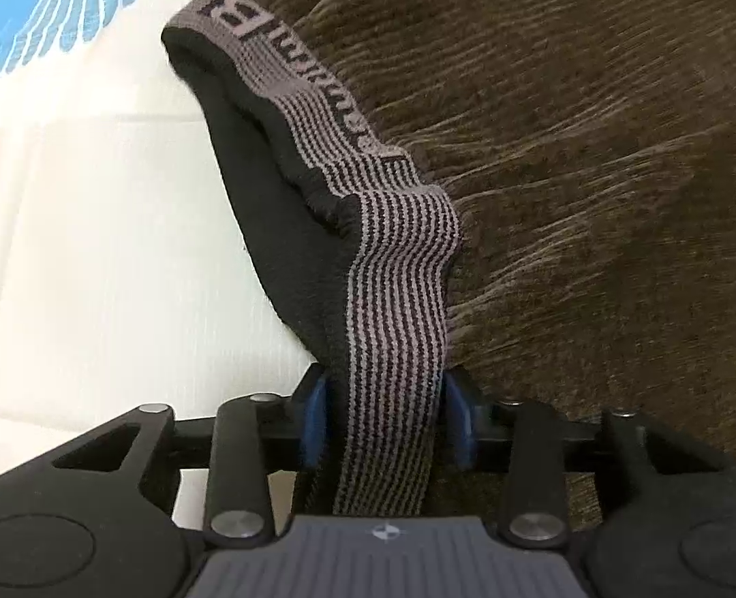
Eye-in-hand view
**Question:** Estimate depth: the spot at x=72, y=250. Report lengths in inches. Return JSON.
**Answer:** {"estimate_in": 8.9}

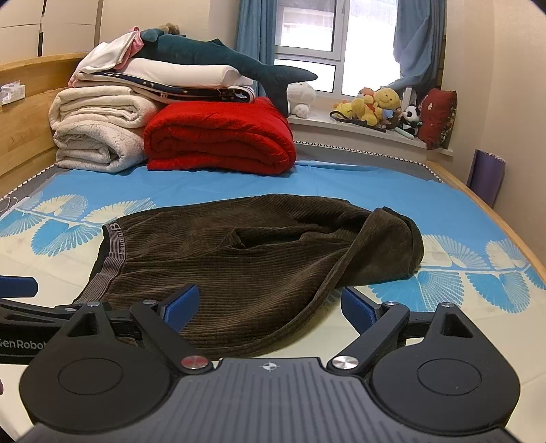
**Question:** Estimate depth: the spot at x=123, y=156. Report lengths in inches. Return JSON.
**Answer:** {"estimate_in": 33.8}

